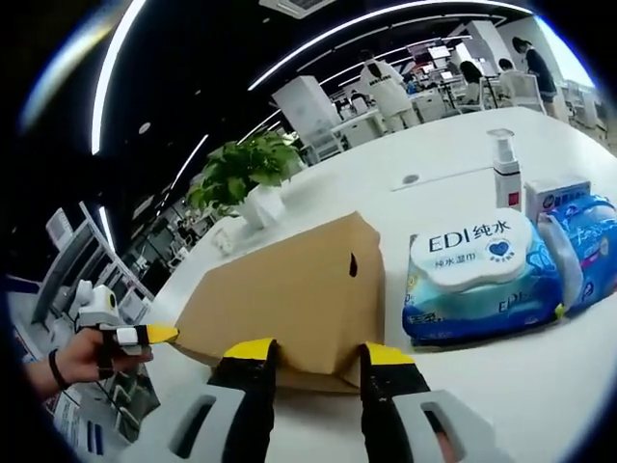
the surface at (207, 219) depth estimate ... 5258 mm.
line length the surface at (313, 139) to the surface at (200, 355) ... 3437 mm.
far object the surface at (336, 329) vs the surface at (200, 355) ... The surface at (200, 355).
